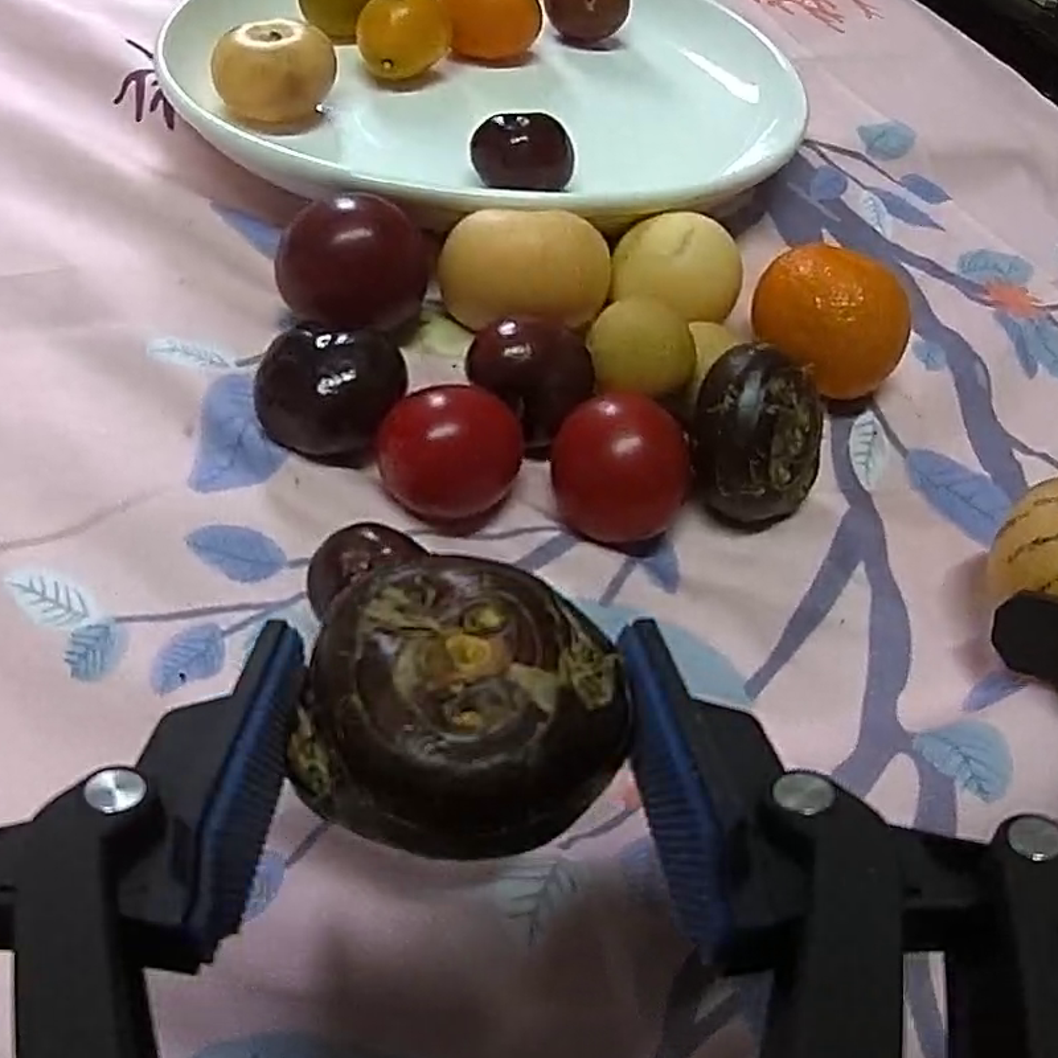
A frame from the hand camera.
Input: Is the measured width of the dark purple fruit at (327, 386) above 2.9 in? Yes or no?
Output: No.
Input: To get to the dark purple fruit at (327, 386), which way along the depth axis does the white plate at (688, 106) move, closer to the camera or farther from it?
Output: Closer.
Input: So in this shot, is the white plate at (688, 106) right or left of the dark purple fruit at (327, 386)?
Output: Right.
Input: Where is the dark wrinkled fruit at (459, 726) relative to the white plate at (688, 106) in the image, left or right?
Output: Left.
